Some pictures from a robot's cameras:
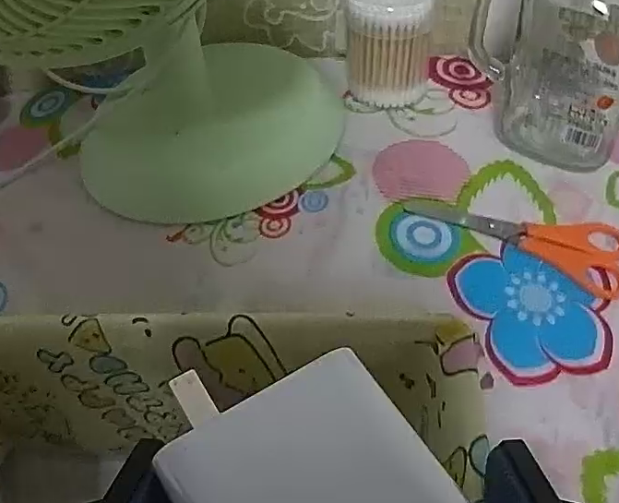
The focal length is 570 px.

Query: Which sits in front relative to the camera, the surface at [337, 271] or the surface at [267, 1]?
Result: The surface at [337, 271]
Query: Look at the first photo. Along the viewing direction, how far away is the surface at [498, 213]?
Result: 12.1 inches
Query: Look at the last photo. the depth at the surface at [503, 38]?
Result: 14.4 inches
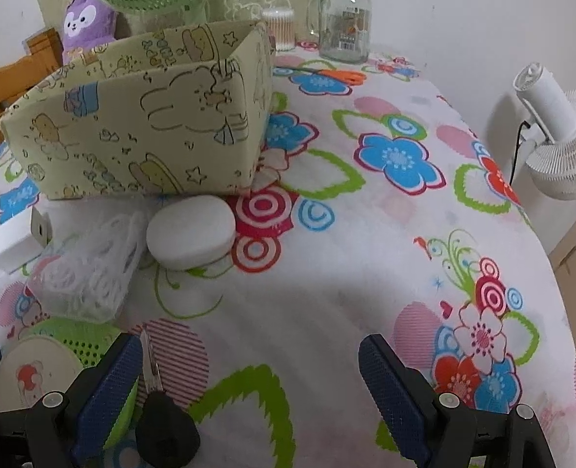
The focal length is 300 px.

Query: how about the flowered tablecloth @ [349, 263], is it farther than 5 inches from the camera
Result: Yes
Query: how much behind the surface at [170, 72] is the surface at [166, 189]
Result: 2.6 inches
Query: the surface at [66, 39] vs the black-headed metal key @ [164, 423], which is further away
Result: The surface at [66, 39]
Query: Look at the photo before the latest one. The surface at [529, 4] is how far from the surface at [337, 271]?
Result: 7.2 inches
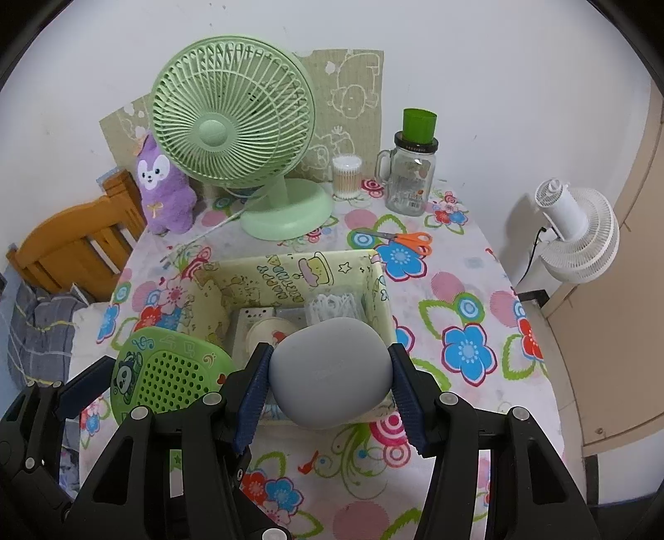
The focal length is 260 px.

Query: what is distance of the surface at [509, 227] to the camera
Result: 26.7 inches
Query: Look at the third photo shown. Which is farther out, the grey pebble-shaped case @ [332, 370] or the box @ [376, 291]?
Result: The box
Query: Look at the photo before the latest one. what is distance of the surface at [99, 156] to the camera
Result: 6.8 inches
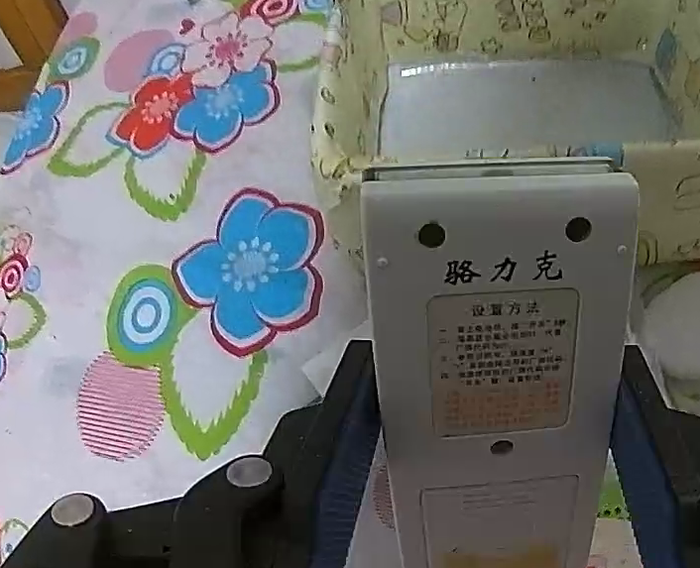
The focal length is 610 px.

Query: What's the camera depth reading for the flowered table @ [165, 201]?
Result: 14.2 inches
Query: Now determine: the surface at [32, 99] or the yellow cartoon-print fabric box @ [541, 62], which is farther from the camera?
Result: The surface at [32, 99]
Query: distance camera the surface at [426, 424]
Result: 4.3 inches
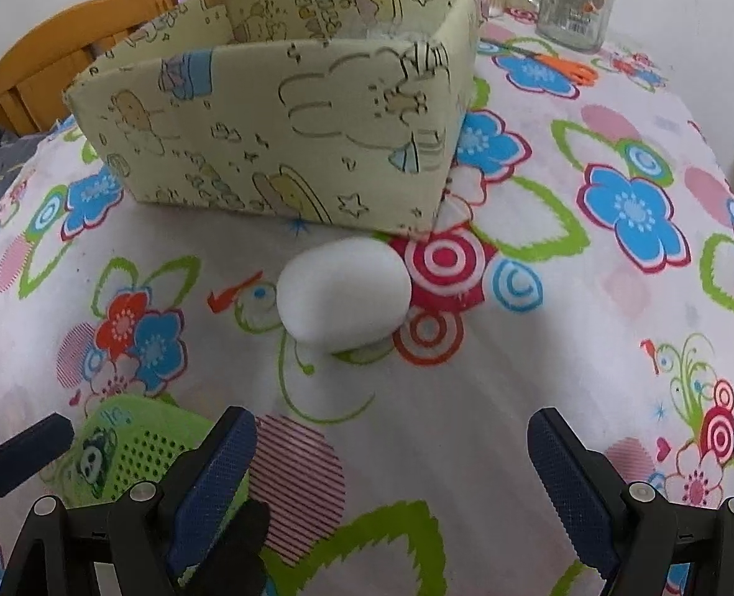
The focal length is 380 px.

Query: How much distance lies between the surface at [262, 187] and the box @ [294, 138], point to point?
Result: 1.6 inches
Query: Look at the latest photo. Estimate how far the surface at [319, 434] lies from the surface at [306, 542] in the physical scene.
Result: 1.7 inches
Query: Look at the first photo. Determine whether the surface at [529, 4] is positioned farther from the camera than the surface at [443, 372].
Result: Yes
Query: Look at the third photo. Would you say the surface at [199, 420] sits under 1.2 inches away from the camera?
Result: No
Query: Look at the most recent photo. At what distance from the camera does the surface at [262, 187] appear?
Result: 6.8 inches
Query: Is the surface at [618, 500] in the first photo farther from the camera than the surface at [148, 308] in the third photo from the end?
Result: No
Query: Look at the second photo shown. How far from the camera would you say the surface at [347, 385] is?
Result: 5.2 inches
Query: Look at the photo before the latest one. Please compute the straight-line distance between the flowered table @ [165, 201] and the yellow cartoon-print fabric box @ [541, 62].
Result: 9.7 inches
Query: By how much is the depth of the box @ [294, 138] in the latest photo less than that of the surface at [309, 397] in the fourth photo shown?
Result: 6.0 inches
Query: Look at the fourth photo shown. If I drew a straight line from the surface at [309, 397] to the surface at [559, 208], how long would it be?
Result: 8.7 inches
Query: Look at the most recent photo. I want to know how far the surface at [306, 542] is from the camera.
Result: 4.7 inches
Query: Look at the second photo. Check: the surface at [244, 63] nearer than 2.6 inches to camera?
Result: No
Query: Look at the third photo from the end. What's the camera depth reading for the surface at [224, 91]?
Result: 7.4 inches
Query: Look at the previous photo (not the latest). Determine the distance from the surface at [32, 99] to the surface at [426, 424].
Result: 18.1 inches
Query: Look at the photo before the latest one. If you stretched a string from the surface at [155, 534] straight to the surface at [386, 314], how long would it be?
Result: 2.0 inches
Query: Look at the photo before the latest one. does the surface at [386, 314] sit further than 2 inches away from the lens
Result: Yes
